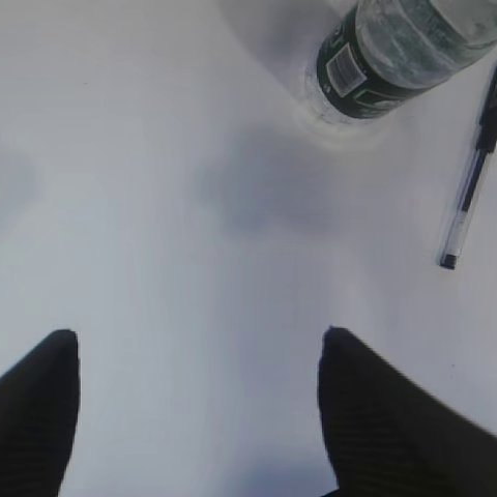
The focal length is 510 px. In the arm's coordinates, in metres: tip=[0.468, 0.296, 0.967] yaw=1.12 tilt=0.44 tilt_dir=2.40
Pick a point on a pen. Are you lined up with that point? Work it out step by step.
Pen: pixel (495, 109)
Spot straight below the gripper: (152, 301)
Error right in the picture ≈ 0.225 m
Error up in the picture ≈ 0.128 m
Picture right, in the arm's axes = (cos(yaw), sin(yaw)) = (cos(1.12), sin(1.12)) = (0.436, 0.900)
Picture up, in the arm's axes = (-sin(yaw), cos(yaw)) = (-0.900, 0.436)
Move = error right * picture right + error up * picture up = 0.225 * (0.436, 0.900) + 0.128 * (-0.900, 0.436) = (-0.017, 0.258) m
New position = tip + move = (0.468, 0.296) + (-0.017, 0.258) = (0.451, 0.554) m
Distance to move = sqrt((-0.017)^2 + 0.258^2) = 0.259 m
Lined up (within 0.02 m)? 0.259 >= 0.02, so no
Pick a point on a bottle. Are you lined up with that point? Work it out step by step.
Bottle: pixel (393, 49)
Spot straight below the gripper: (152, 301)
Error right in the picture ≈ 0.101 m
Error up in the picture ≈ 0.121 m
Picture right, in the arm's axes = (cos(yaw), sin(yaw)) = (cos(1.12), sin(1.12)) = (0.436, 0.900)
Picture up, in the arm's axes = (-sin(yaw), cos(yaw)) = (-0.900, 0.436)
Move = error right * picture right + error up * picture up = 0.101 * (0.436, 0.900) + 0.121 * (-0.900, 0.436) = (-0.065, 0.144) m
New position = tip + move = (0.468, 0.296) + (-0.065, 0.144) = (0.403, 0.440) m
Distance to move = sqrt((-0.065)^2 + 0.144^2) = 0.158 m
Lined up (within 0.02 m)? 0.158 >= 0.02, so no
